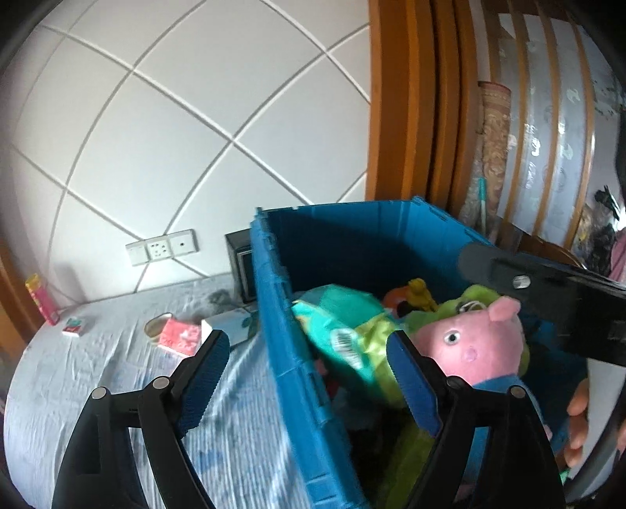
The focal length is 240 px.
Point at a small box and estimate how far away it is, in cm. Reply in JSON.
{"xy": [238, 241], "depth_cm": 59.3}
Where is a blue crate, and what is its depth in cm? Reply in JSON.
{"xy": [368, 246], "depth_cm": 56.1}
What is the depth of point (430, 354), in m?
0.19
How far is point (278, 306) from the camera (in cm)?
22.8
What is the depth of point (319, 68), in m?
0.54
